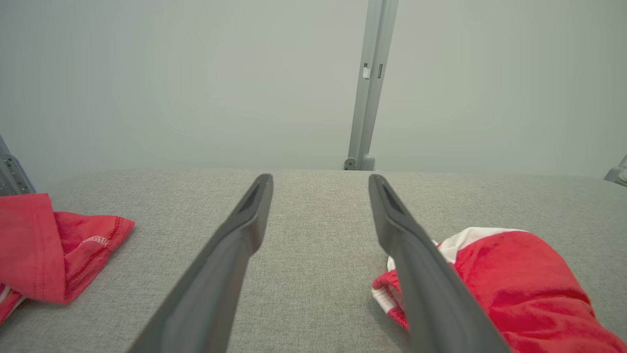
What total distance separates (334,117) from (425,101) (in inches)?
10.20

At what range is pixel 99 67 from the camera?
55.0cm

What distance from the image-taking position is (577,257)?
0.25 metres

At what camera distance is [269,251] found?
0.24m

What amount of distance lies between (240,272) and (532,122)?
0.96m

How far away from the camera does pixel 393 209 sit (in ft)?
0.28

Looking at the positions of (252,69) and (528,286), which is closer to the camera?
(528,286)

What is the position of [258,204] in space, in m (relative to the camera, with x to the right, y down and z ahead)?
(-0.020, 0.013, 0.086)

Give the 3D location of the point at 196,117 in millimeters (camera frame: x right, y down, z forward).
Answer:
(-309, -135, 629)

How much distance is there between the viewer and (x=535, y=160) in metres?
0.78

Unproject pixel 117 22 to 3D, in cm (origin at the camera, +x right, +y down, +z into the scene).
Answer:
(-43.4, -32.5, 50.8)

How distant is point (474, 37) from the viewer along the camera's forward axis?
58.4cm

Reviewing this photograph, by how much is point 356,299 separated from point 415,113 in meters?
0.60

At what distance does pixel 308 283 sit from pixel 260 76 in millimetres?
518

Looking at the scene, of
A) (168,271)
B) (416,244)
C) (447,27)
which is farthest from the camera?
(447,27)

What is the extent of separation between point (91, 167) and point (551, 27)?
131.0 centimetres

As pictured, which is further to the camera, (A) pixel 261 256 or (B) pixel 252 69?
(B) pixel 252 69

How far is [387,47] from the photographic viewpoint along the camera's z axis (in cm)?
58.6

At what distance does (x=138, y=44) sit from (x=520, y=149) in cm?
111.6

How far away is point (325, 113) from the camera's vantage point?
25.50 inches

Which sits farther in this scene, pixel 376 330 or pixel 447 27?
pixel 447 27

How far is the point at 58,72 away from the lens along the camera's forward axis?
54.7 cm

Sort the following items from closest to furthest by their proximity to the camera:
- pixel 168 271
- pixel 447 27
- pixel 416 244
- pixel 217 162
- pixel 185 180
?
pixel 416 244, pixel 168 271, pixel 185 180, pixel 447 27, pixel 217 162
